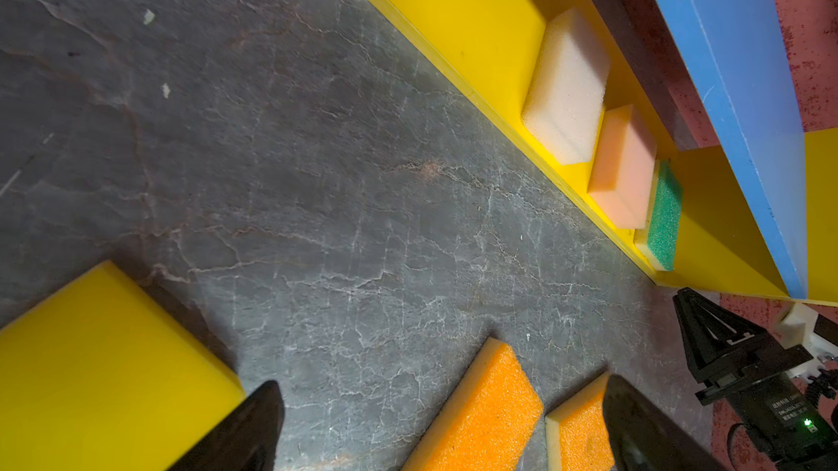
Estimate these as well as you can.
Prompt: If this photo were mirrored top-to-bottom, would the orange sponge at (458,468) appear on the right or left of the green-topped rectangular foam sponge at (656,239)?
Response: left

Prompt: If I nudge the green-topped rectangular foam sponge at (656,239) horizontally to decrease its separation from the gripper, does it move right or left?
Response: left

Prompt: Measuring in pixels up from the bottom edge of the photo, is the orange sponge at (458,468) at a lesser height than the green-topped rectangular foam sponge at (656,239)?
Response: yes

